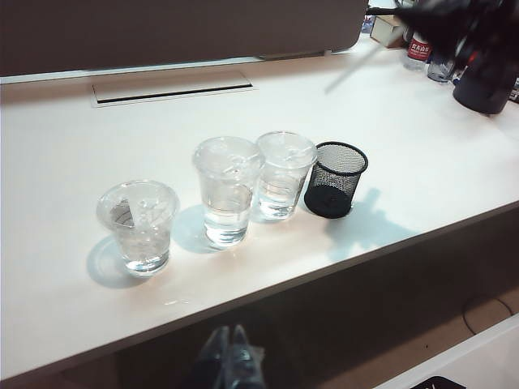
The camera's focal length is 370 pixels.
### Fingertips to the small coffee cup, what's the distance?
38.1 centimetres

